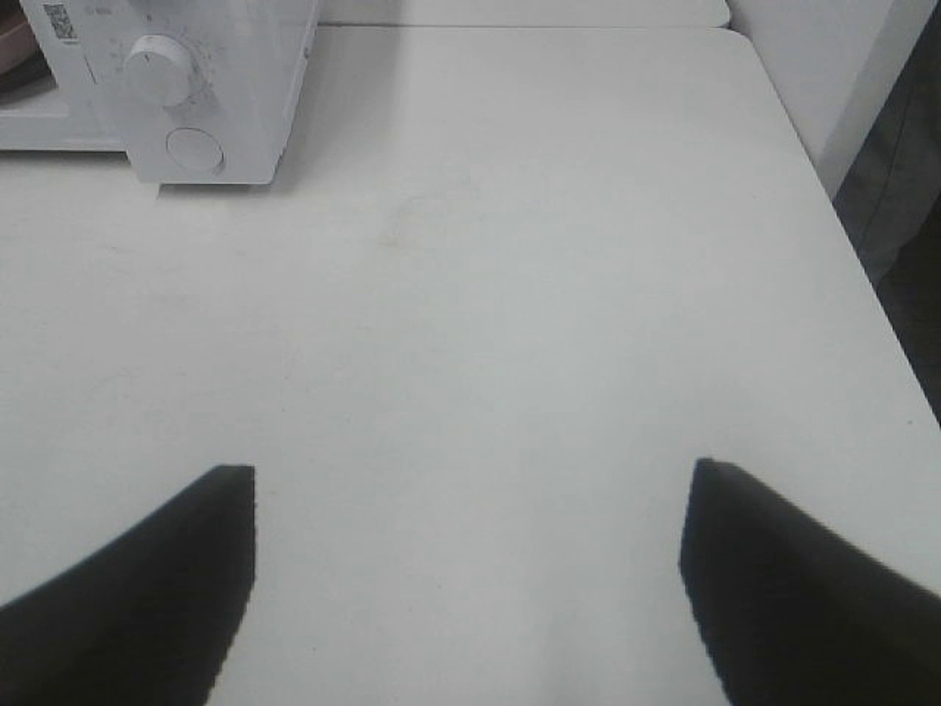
How much jaw opening does the button seen at (194, 147) require?
1.3 inches
Camera-to-button seen at (194, 147) range?
19.1 inches
